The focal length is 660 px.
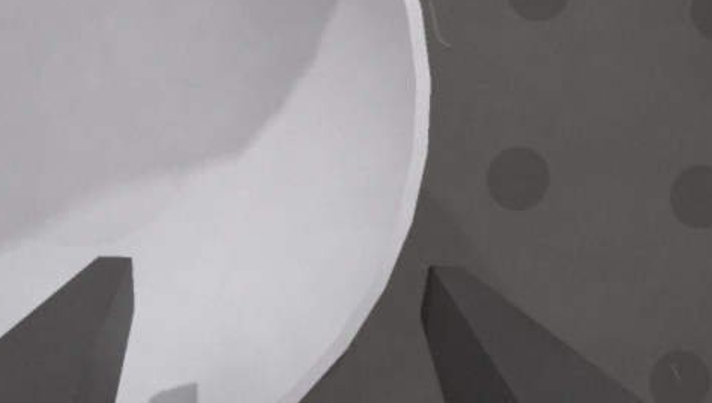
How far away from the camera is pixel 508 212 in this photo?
0.204 metres

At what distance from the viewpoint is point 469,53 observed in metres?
0.201

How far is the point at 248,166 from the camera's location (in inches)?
7.14

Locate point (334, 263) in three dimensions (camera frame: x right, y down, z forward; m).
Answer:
(-0.005, 0.015, 0.156)

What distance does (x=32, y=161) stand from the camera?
0.572 ft

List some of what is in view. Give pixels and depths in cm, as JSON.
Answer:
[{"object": "bowl", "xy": [14, 125], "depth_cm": 17.3}]

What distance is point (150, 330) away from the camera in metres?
0.170

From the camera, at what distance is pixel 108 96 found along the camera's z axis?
17.8 centimetres

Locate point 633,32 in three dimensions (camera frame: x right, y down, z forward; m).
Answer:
(0.081, -0.050, 0.210)

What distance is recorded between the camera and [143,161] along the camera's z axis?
18.0 cm

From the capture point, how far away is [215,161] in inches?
7.20
